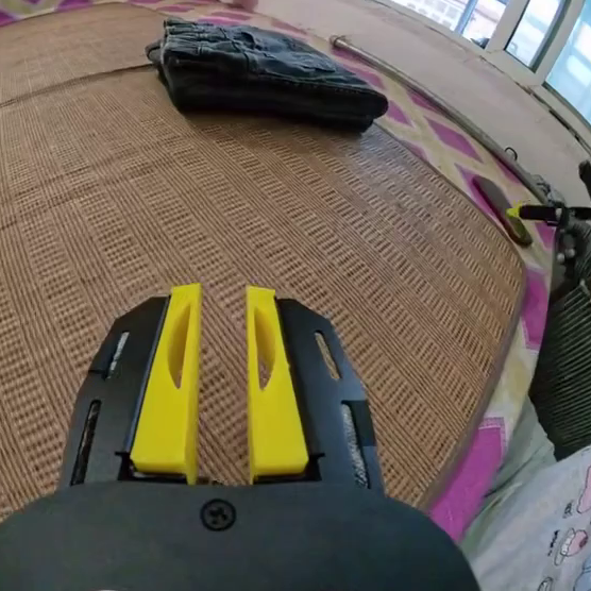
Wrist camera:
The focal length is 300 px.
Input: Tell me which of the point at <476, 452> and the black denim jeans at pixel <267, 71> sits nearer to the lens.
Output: The point at <476, 452>
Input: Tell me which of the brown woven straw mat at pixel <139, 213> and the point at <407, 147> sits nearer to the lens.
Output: The brown woven straw mat at pixel <139, 213>
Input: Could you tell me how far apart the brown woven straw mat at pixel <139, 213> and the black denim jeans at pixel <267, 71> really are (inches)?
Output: 12.6 in
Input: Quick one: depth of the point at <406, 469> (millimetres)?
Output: 249 mm
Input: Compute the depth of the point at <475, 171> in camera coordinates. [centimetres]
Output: 75.6 cm
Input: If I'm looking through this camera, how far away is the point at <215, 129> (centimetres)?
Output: 41.1 cm
